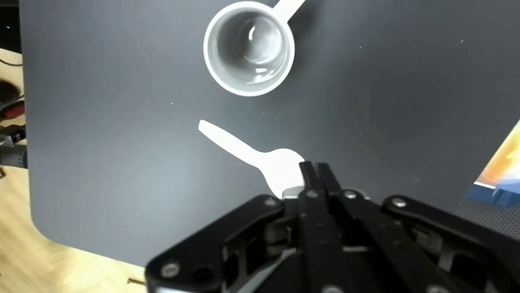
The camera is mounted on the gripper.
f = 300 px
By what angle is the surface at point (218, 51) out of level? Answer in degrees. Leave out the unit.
86
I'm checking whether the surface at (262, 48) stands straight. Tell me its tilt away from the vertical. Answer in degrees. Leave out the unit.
88
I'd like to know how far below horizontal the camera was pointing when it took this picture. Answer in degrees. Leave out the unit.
65
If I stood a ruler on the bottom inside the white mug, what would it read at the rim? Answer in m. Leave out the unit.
0.12
